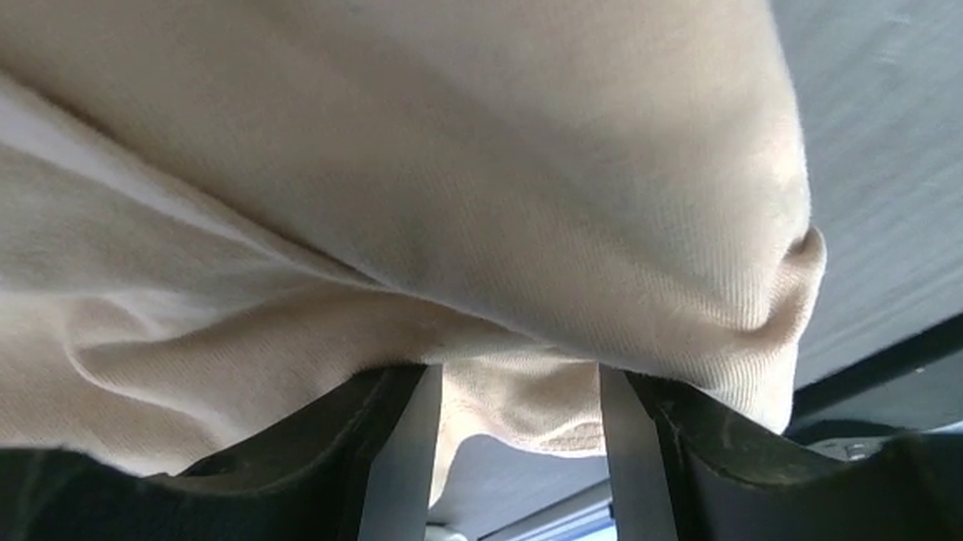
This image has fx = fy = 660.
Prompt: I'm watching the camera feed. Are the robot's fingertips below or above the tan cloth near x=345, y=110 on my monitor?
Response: Below.

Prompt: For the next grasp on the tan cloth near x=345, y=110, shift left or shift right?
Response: Left.

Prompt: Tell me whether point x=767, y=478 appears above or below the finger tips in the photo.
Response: Below.

